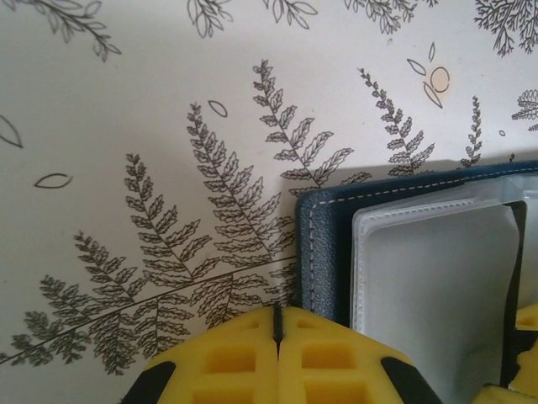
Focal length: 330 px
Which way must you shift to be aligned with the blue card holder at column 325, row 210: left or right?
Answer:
right
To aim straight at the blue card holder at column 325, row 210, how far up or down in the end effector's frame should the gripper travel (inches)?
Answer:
up by 1.3 inches
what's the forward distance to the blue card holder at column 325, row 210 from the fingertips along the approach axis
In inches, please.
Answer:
~0.3 inches
